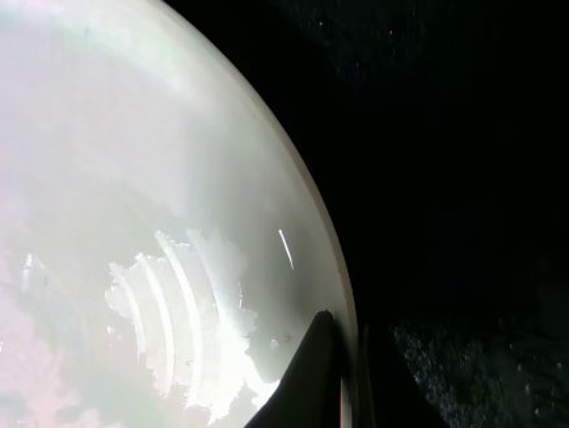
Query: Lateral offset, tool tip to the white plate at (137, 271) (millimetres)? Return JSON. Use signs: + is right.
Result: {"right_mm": -50}
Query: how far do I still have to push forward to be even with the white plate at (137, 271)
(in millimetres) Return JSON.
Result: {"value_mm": 14}
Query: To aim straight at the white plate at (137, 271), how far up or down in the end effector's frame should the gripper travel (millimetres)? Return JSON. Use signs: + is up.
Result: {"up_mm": 10}
